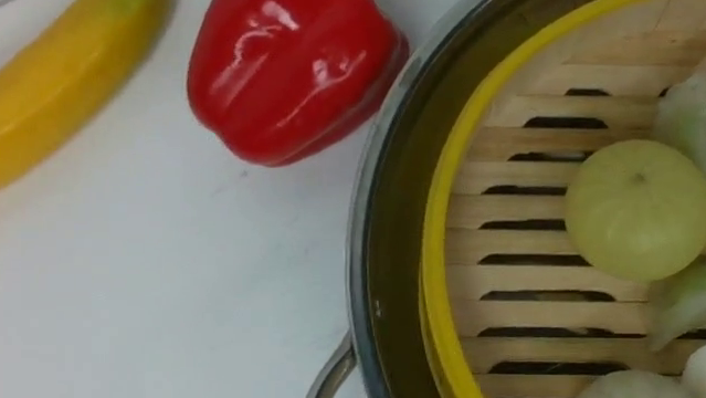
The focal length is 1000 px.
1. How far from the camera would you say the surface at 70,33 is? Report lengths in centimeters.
43.3 centimeters.
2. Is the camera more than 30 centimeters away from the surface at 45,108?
Yes.
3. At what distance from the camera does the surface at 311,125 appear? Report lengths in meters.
0.405 meters.
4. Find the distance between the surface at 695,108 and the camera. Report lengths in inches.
14.5 inches.
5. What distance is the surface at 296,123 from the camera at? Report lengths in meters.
0.402 meters.
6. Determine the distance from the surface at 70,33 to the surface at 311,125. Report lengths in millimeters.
110 millimeters.
